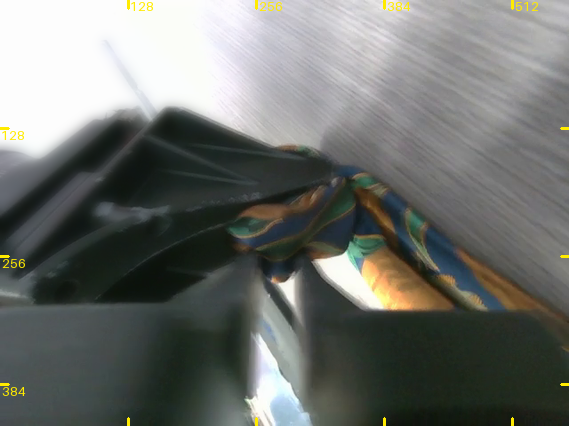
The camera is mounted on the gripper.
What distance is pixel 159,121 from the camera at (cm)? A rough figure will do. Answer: 15
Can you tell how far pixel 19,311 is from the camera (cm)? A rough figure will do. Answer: 3
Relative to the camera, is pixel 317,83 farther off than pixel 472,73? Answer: yes
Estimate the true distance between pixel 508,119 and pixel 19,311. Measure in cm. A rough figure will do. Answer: 11
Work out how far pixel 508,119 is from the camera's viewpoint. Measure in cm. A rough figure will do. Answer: 9
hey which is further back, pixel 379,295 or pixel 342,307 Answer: pixel 379,295
